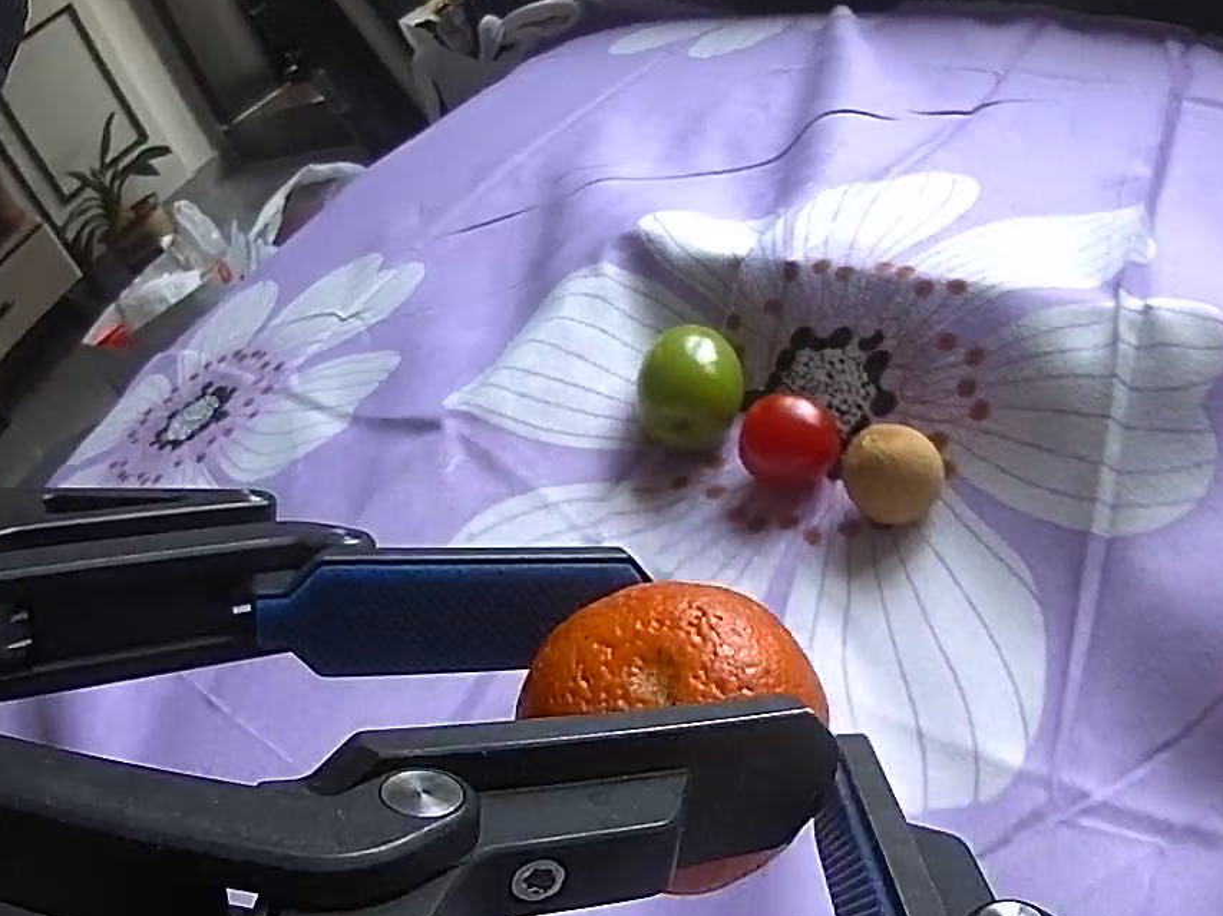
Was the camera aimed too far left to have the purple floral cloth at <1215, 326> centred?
Yes
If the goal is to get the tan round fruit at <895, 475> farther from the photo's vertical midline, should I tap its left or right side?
Left
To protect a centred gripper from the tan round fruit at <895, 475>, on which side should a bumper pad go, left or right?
Right
